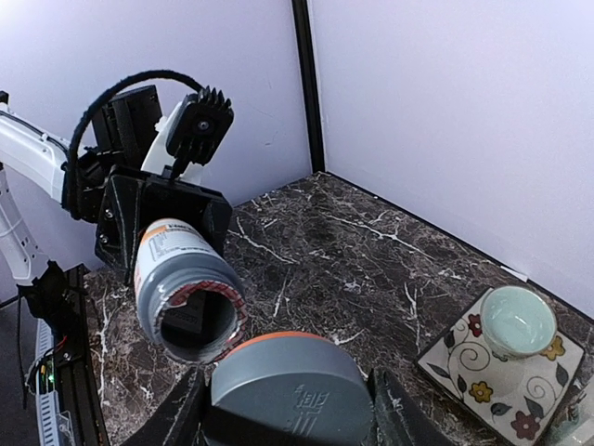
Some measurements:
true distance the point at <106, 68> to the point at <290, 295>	59.6 cm
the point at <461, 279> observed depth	50.3 cm
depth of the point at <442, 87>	51.0 cm
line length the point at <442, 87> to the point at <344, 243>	36.3 cm
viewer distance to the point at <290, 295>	53.5 cm
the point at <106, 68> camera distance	54.3 cm
